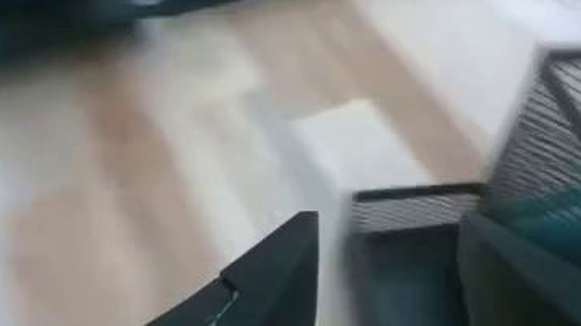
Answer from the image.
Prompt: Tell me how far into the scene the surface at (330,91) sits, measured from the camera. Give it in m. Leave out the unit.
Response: 0.271

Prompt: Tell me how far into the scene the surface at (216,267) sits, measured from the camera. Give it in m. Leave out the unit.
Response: 0.208

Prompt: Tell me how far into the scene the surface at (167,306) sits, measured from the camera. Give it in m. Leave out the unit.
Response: 0.199

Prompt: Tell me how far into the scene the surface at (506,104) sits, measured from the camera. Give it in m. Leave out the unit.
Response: 0.267

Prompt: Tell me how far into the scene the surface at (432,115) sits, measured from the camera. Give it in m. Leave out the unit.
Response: 0.261

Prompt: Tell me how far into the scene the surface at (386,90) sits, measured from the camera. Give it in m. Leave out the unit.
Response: 0.272

